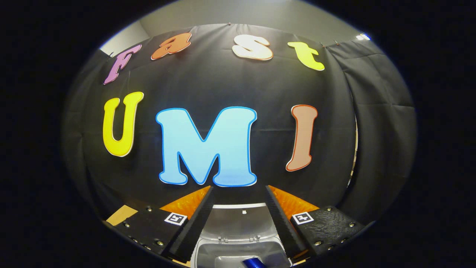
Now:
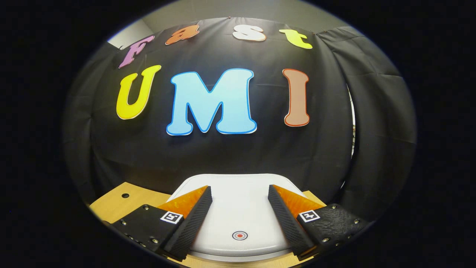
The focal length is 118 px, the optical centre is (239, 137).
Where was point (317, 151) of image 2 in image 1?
[314, 186]
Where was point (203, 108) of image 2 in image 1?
[197, 159]
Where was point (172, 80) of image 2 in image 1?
[158, 118]
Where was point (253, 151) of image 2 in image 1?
[251, 197]
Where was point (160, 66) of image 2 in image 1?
[142, 94]
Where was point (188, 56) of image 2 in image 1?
[175, 81]
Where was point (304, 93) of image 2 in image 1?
[310, 132]
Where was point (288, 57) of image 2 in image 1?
[298, 84]
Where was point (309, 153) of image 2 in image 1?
[306, 189]
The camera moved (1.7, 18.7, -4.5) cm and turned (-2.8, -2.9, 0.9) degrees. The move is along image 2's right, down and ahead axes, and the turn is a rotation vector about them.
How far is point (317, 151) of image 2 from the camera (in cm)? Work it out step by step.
Match in image 1: (314, 186)
Lens distortion: too large to triangulate
Depth by eye ≈ 53.6 cm
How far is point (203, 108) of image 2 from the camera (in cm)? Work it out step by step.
Match in image 1: (197, 159)
Lens distortion: too large to triangulate
Depth by eye ≈ 41.4 cm
